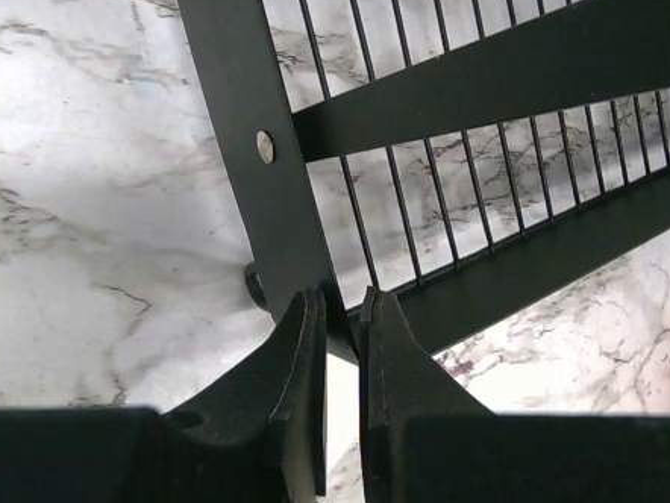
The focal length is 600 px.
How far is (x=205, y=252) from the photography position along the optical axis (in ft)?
0.637

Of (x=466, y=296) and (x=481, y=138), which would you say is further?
(x=481, y=138)

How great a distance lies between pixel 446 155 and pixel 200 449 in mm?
211

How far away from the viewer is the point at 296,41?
204mm

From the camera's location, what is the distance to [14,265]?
0.553 ft

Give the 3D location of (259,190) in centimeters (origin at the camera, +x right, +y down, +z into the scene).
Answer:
(-2.1, -1.7, 16.9)

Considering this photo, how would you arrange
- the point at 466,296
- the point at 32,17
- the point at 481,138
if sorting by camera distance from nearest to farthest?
the point at 32,17 → the point at 466,296 → the point at 481,138

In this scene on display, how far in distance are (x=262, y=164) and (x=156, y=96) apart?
0.157 ft

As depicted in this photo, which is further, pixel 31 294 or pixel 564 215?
pixel 564 215

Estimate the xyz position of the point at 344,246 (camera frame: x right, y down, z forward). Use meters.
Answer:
(0.004, -0.002, 0.219)

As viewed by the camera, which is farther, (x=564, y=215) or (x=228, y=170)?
(x=564, y=215)

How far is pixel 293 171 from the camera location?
146 mm

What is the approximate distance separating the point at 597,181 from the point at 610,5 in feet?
0.722

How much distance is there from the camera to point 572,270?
23.4 cm

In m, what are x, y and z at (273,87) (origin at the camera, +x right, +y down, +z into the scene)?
(-0.015, -0.040, 0.143)

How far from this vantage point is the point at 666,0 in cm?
7.9

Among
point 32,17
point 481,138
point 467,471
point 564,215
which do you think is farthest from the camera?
point 564,215

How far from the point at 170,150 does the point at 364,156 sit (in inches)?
2.79

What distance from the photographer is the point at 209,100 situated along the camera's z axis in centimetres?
18.3

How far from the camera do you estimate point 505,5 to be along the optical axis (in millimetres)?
251

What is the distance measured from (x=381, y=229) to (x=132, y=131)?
0.310 ft

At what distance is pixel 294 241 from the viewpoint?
0.158 meters

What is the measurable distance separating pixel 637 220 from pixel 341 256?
0.142 metres
